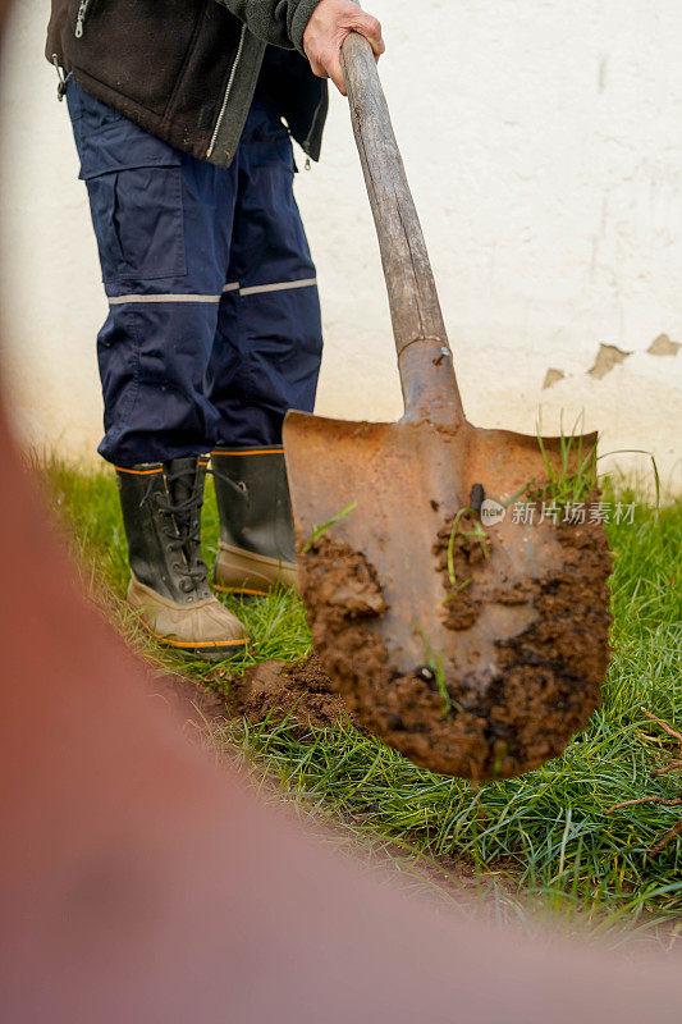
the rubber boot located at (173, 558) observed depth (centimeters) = 203.4
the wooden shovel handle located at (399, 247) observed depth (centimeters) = 143.4
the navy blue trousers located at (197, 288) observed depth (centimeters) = 189.7
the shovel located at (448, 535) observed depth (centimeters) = 130.5
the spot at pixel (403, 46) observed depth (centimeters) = 267.6
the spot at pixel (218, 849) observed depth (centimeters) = 93.7
